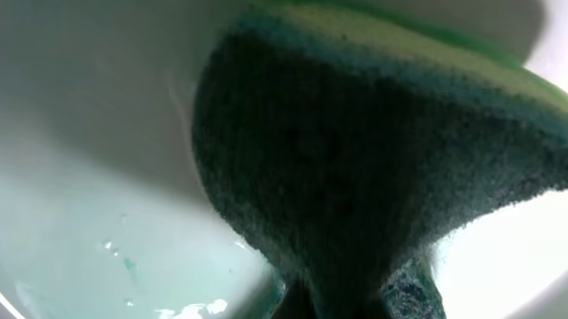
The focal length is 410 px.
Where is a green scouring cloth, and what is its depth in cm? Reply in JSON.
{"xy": [377, 131], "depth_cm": 7.0}
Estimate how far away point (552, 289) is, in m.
0.146
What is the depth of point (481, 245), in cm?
12.3
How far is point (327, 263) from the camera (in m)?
0.076
